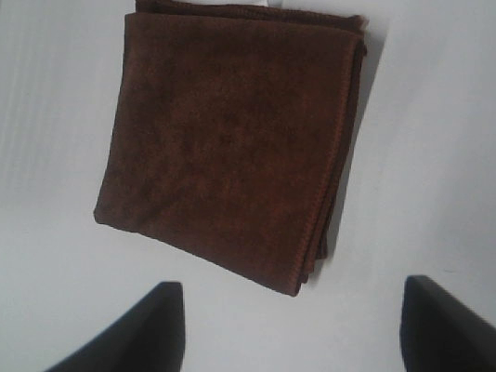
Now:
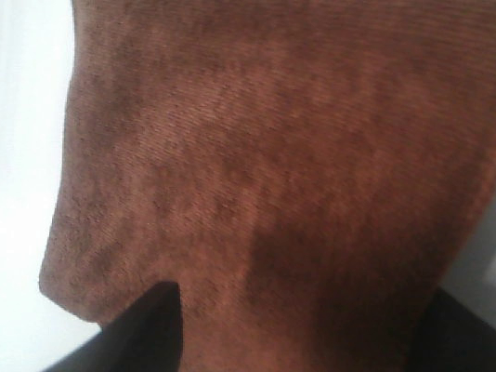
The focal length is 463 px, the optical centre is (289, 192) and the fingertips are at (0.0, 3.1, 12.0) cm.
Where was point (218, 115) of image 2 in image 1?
[221, 93]
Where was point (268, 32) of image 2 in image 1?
[248, 51]
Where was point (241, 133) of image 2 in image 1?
[234, 100]
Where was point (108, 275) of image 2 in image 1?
[149, 196]
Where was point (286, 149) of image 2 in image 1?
[257, 104]
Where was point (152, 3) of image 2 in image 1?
[186, 41]
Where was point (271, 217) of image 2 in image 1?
[251, 137]
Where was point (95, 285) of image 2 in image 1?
[140, 205]
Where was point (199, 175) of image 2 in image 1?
[210, 126]
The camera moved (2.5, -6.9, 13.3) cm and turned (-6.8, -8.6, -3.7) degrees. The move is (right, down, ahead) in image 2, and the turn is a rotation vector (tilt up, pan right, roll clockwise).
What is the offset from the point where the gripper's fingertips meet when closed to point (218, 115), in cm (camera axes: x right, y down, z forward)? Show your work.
In image 1: (221, 93)
Lens distortion: small
Without the rotation = (221, 93) rotated by (6.8, 8.6, 3.7) degrees = (298, 33)
Parallax in y = 33 - 115 = -82 px
Pixels from centre = 33 - 192 = -159 px
Depth = (focal length * move down - pixels from centre * move ahead) / parallax = (463 * (-6.9) - (-159) * 13.3) / (-82) = (-3194.7 - (-2114.7)) / (-82) = -1080 / (-82) = 13.2 cm
Right of the camera = (x - centre x) * depth / focal length = (218 - 289) * 13.2 / 463 = -2.0 cm
Down from the camera = (y - centre y) * depth / focal length = (115 - 192) * 13.2 / 463 = -2.2 cm
Offset = (right, down, depth) - fingertips = (-2.0, -2.2, 13.2) - (0.0, 3.1, 12.0) = (-2.0, -5.3, 1.2) cm
If I closed now, would that point be between the fingertips? no
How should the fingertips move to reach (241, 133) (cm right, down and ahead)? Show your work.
In image 1: (234, 100)
Lens distortion: small
Without the rotation = (234, 100) rotated by (6.8, 8.6, 3.7) degrees = (311, 41)
Parallax in y = 41 - 133 = -92 px
Pixels from centre = 41 - 192 = -151 px
Depth = (focal length * move down - pixels from centre * move ahead) / parallax = (463 * (-6.9) - (-151) * 13.3) / (-92) = (-3194.7 - (-2008.3)) / (-92) = -1186.4 / (-92) = 12.9 cm
Right of the camera = (x - centre x) * depth / focal length = (241 - 289) * 12.9 / 463 = -1.3 cm
Down from the camera = (y - centre y) * depth / focal length = (133 - 192) * 12.9 / 463 = -1.6 cm
Offset = (right, down, depth) - fingertips = (-1.3, -1.6, 12.9) - (0.0, 3.1, 12.0) = (-1.3, -4.7, 0.9) cm
If I closed now, would that point be between the fingertips? no
